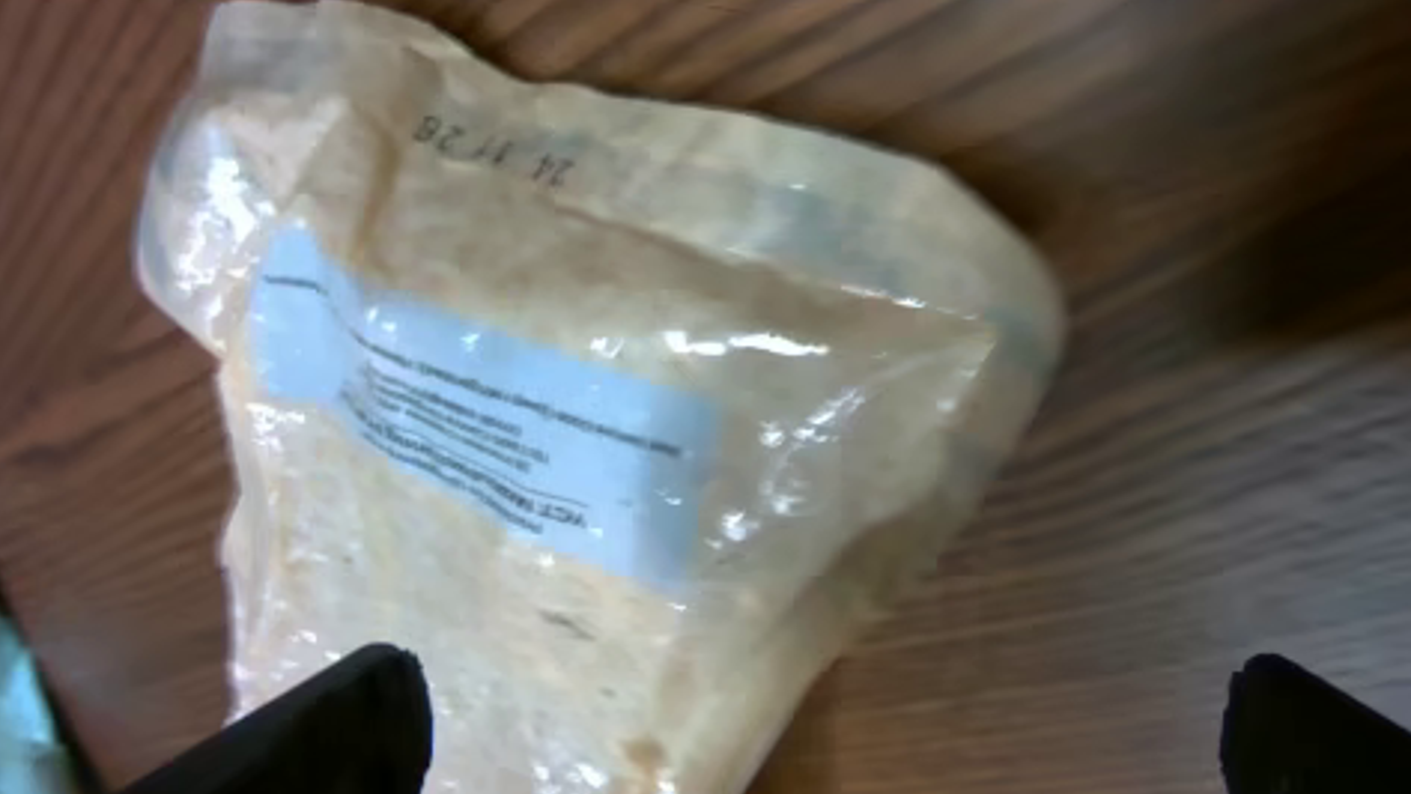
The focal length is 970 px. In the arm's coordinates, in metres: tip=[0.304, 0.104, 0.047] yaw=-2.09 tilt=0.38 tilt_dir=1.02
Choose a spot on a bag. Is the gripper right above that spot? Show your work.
Bag: at (633, 338)
Spot straight below the gripper: (945, 493)
Offset right in the image ≈ -0.038 m
Offset up in the image ≈ 0.021 m
Image right, in the arm's axes = (cos(yaw), sin(yaw)) = (cos(-2.09), sin(-2.09)) = (-0.496, -0.868)
Image up, in the arm's axes = (-sin(yaw), cos(yaw)) = (0.868, -0.496)
Move = offset right × image right + offset up × image up = -0.038 × (-0.496, -0.868) + 0.021 × (0.868, -0.496) = (0.037, 0.023) m
Goal = tip + move = (0.304, 0.104) + (0.037, 0.023) = (0.341, 0.127) m
Length of the move = √(0.037² + 0.023²) = 0.044 m
Lined up (within 0.02 m)? 0.044 ≥ 0.02, so no
